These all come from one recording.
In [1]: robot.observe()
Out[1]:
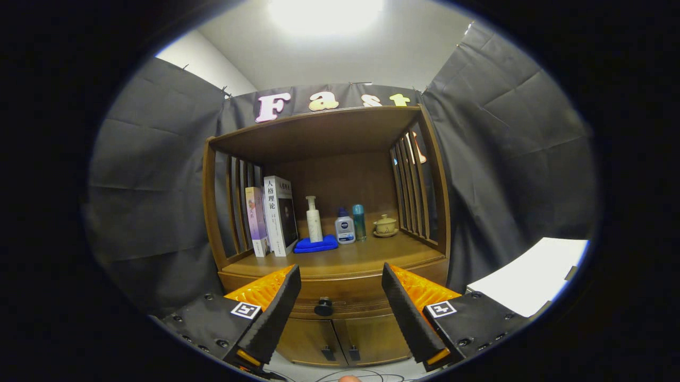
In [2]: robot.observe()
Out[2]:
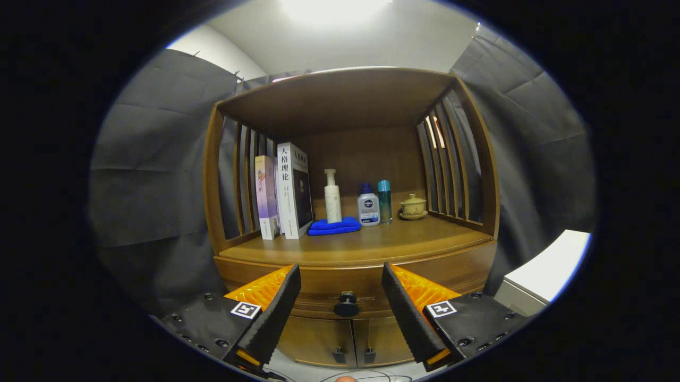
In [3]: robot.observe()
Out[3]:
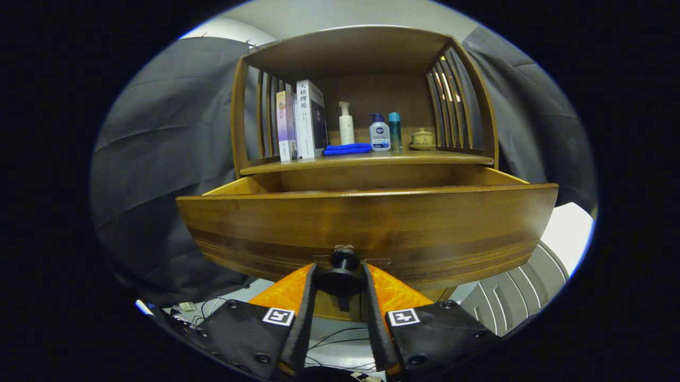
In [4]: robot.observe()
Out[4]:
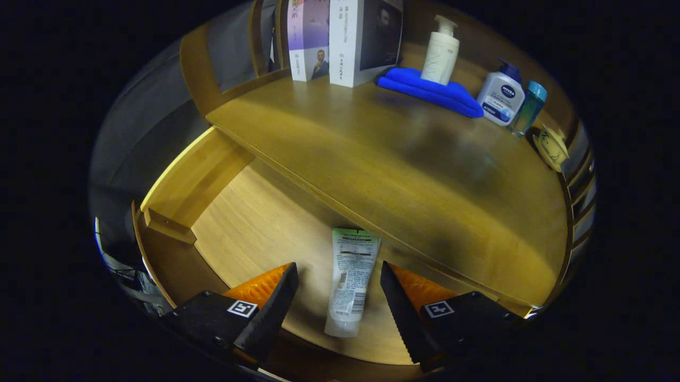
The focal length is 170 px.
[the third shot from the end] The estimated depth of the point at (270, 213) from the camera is 40 cm.
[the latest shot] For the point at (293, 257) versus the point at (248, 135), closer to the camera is the point at (248, 135).
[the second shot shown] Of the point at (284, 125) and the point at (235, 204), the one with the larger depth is the point at (284, 125).
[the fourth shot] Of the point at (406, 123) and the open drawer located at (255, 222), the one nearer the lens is the point at (406, 123).
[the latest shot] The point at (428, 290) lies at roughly 9 cm from the camera.
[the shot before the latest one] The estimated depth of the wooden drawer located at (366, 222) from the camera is 14 cm.
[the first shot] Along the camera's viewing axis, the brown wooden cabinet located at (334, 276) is 31 cm out.
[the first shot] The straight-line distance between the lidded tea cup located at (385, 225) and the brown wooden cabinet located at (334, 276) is 30 cm.
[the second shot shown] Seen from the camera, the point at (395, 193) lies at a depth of 57 cm.
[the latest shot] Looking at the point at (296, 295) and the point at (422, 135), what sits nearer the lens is the point at (422, 135).
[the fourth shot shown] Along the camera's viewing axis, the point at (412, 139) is 12 cm out.
